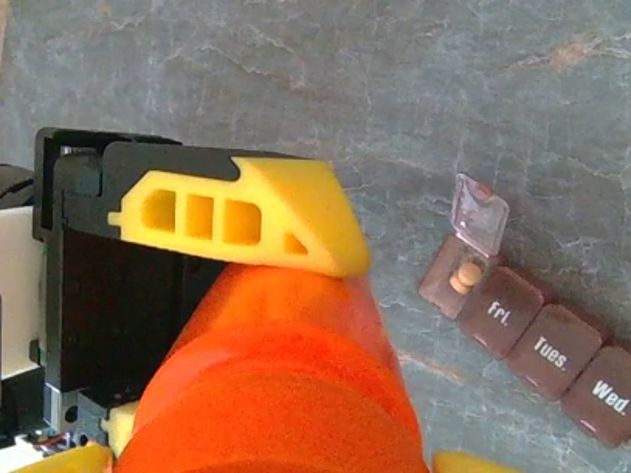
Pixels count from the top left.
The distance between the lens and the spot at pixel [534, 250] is 11.6 inches.
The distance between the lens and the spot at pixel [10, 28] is 23.9 inches.
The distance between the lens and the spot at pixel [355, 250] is 5.8 inches.
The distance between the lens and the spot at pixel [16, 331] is 7.1 inches.
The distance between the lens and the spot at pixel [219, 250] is 5.9 inches.
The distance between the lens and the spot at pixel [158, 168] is 6.0 inches.
